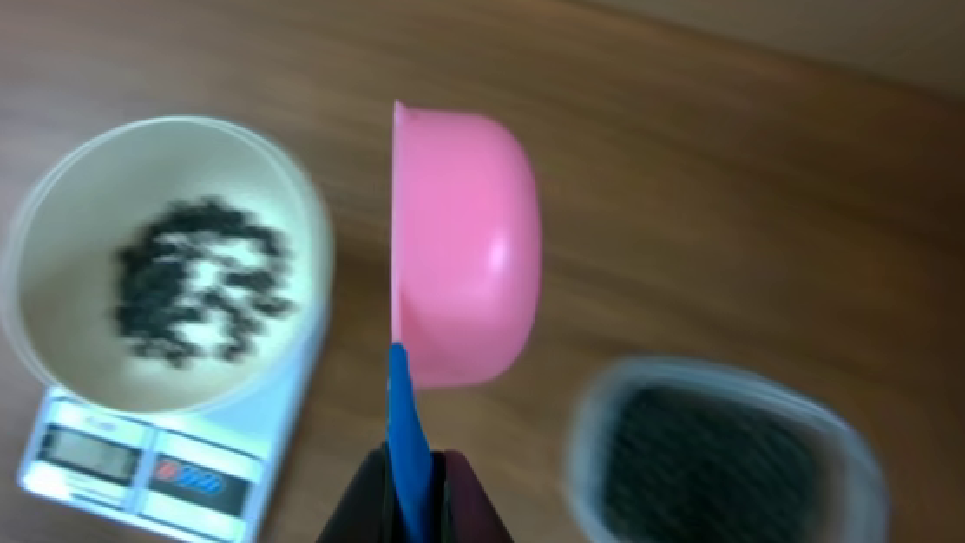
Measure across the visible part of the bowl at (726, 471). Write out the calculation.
Actual size ~ 17.4 cm
Edges: (568, 471), (880, 471)
Size in pixels = 880 - 568 = 312 px
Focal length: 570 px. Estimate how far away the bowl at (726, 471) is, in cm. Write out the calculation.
Distance = focal length * actual size / size in pixels = 570 * 17.4 / 312 = 31.8 cm
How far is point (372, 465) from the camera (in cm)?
8.5
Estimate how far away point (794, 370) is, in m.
0.395
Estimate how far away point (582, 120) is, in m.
0.442
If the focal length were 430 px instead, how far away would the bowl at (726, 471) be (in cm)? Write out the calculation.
Distance = focal length * actual size / size in pixels = 430 * 17.4 / 312 = 24.0 cm
